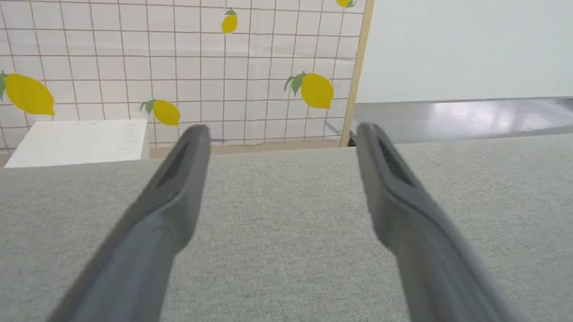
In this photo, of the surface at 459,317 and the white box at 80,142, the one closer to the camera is the surface at 459,317.
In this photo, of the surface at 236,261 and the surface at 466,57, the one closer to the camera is the surface at 236,261.
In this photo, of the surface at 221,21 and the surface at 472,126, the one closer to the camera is the surface at 221,21.
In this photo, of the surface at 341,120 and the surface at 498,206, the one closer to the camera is the surface at 498,206.
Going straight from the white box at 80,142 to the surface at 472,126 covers 43 in.
